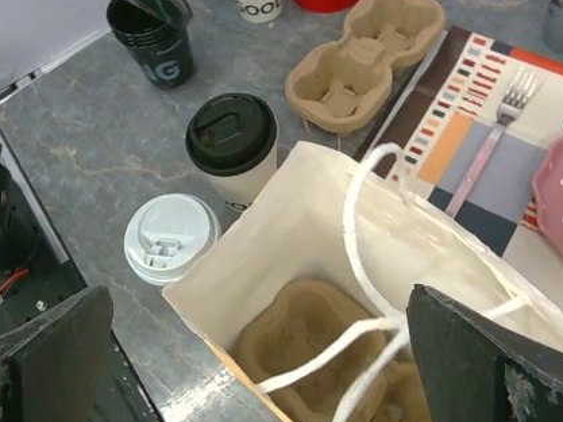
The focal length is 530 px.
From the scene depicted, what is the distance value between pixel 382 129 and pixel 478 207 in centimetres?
14.1

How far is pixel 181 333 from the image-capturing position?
1.753 feet

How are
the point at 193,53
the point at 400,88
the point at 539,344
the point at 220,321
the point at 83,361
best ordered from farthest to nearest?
the point at 193,53, the point at 400,88, the point at 220,321, the point at 83,361, the point at 539,344

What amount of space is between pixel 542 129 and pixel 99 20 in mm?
644

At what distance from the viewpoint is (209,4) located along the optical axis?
753mm

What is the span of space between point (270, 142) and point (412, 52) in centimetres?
22.0

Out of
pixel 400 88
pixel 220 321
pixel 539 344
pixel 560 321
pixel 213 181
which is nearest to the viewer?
pixel 539 344

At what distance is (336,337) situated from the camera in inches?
17.50

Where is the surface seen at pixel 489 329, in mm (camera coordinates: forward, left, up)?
(109, -43, -24)

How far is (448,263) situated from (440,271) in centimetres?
1.4

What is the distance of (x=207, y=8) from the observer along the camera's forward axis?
749 mm

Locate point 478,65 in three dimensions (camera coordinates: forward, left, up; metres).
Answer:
(0.640, -0.235, 0.173)

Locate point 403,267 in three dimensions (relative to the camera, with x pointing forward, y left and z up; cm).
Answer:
(33.9, -7.8, -3.6)

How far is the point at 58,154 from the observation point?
0.661m

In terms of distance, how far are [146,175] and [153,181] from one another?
0.047ft

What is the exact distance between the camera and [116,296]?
561 mm

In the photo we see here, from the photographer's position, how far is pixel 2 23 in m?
0.727

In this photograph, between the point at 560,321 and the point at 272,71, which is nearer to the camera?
the point at 560,321

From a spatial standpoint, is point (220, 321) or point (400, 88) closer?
point (220, 321)

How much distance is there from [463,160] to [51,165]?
0.493m

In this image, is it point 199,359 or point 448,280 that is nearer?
point 448,280

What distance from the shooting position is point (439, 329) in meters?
0.126

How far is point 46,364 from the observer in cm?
10.4
